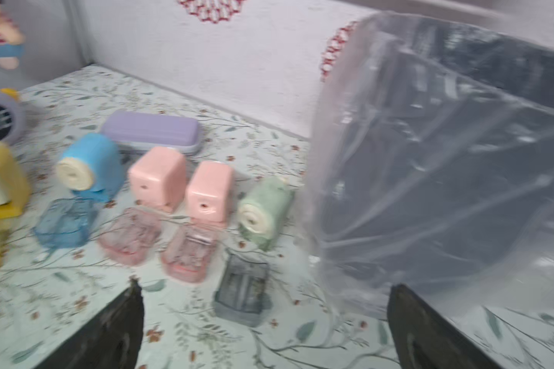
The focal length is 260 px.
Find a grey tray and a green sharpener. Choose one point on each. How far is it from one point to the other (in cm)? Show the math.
Grey tray: at (241, 289), depth ≈ 33.0 cm
Green sharpener: at (264, 211), depth ≈ 31.8 cm
Gap across the image ≈ 10.1 cm
Depth gap = 33.0 − 31.8 = 1.2 cm
Distance = √(gap across the image² + depth gap²) = √(10.1² + 1.2²) = 10.2 cm
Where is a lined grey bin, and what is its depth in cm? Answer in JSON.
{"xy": [480, 172], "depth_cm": 16.9}
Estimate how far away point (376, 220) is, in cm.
23.7
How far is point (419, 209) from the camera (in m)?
0.207
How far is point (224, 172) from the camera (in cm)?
36.9
